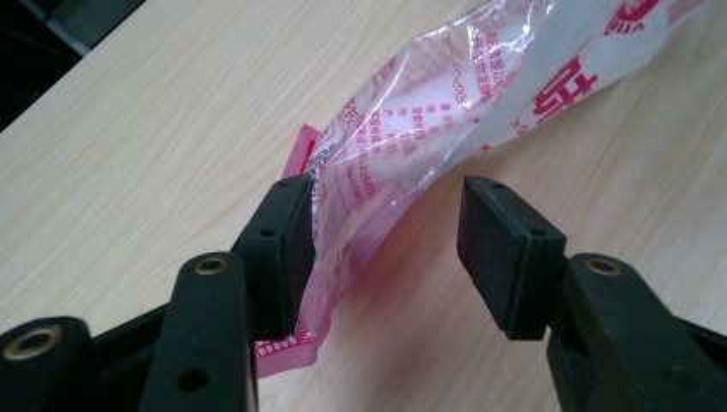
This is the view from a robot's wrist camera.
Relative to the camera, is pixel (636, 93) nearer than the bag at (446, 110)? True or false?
false
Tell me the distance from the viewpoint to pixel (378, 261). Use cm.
Its depth is about 19.0 centimetres.
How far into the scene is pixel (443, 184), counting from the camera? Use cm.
Estimated at 19.9 centimetres.
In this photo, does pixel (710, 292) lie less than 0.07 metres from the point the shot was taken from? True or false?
false
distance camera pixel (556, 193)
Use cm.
It's 17.7 centimetres away.
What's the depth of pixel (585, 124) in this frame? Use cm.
Estimated at 18.9 centimetres.
